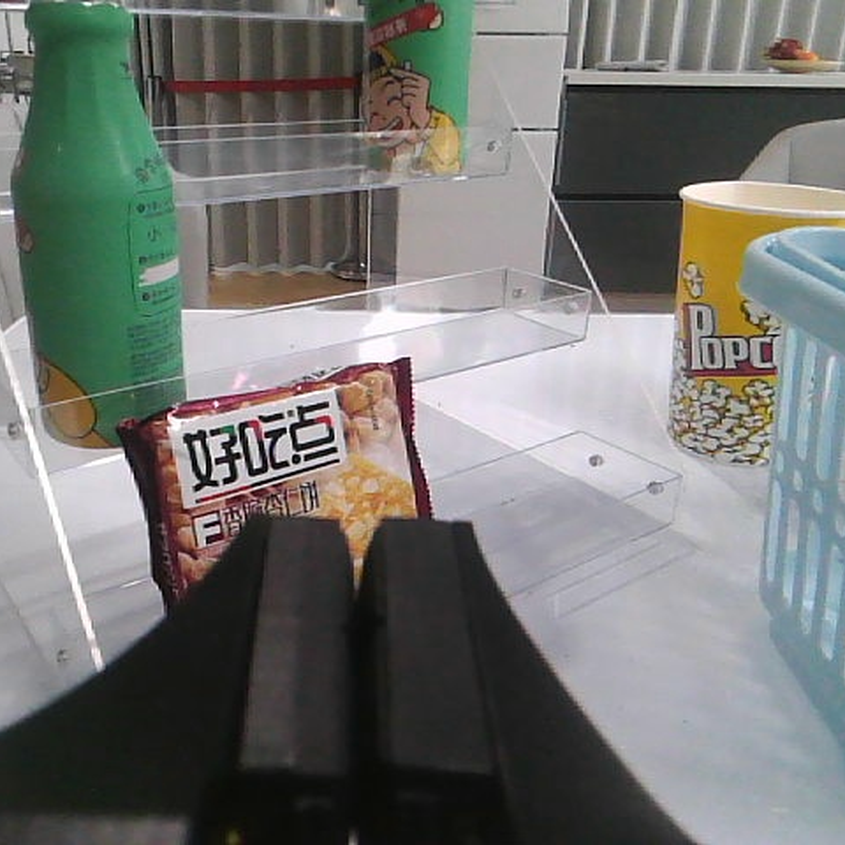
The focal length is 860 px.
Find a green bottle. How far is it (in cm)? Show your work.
Pixel: (90, 176)
Edges: (15, 230), (173, 211)
Span in the image = √((173 − 15)² + (230 − 211)²) = 159 px
True span ≈ 6.3 cm
Depth = focal length × true span / span in the image = 860 × 6.3 / 159 = 34.1 cm
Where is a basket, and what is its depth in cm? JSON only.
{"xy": [842, 555], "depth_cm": 34.5}
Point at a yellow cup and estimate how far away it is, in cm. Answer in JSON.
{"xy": [724, 374], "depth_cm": 57.5}
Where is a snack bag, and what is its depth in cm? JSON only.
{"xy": [321, 444], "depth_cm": 38.2}
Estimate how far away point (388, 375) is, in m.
0.408
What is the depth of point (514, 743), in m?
0.072
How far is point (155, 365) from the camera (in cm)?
37.8
